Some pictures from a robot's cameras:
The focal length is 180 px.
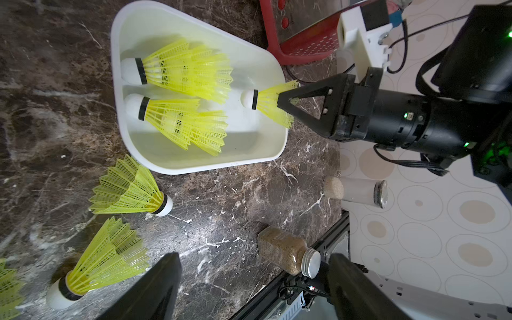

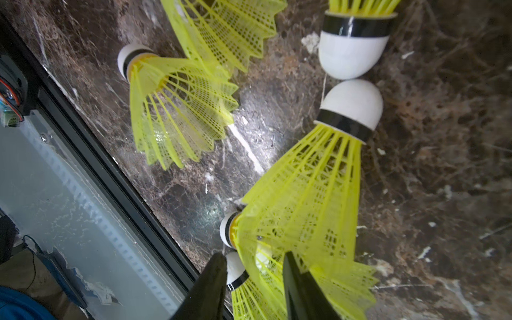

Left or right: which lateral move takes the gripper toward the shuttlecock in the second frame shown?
Right
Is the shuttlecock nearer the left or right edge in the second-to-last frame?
Left
